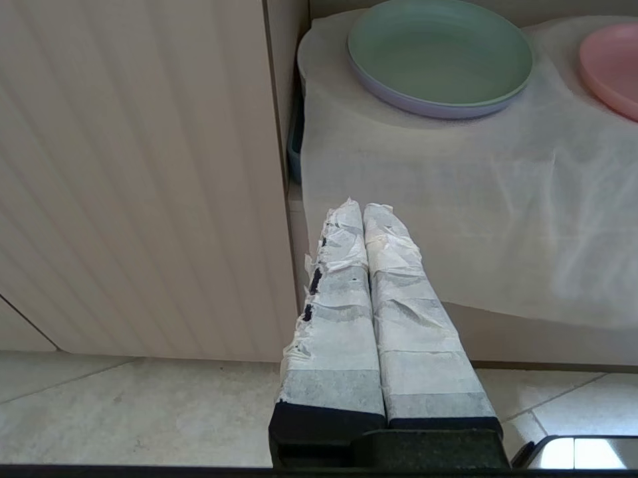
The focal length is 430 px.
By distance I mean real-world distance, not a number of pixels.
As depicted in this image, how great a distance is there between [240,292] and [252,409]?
26.6 cm

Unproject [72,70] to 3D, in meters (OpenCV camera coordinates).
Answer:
(-0.172, -0.118, 0.303)

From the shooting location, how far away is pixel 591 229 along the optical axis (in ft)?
1.371

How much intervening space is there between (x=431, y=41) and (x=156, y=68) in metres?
0.321

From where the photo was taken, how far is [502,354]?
0.673 metres

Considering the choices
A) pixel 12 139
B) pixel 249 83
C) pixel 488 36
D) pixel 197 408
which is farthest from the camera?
pixel 197 408

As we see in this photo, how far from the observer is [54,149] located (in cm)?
35.9

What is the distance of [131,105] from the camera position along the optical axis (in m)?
0.323

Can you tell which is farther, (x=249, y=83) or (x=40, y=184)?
(x=40, y=184)

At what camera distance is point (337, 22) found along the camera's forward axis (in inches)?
19.77

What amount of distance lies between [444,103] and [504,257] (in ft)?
0.572

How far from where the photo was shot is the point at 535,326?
594mm

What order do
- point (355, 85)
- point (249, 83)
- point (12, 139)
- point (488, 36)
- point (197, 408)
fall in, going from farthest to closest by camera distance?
point (197, 408) → point (488, 36) → point (355, 85) → point (12, 139) → point (249, 83)

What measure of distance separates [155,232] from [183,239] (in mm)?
29

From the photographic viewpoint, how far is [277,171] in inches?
14.48

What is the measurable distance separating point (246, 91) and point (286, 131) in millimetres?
77

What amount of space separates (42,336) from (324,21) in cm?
59.8

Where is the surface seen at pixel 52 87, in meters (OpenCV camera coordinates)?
(-0.193, -0.110, 0.314)

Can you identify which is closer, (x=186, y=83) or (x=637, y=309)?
(x=186, y=83)

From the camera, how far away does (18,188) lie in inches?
15.69

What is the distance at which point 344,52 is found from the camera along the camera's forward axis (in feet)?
1.501

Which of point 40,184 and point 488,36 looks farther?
point 488,36

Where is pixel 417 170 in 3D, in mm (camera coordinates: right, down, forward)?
(91, -63, 397)
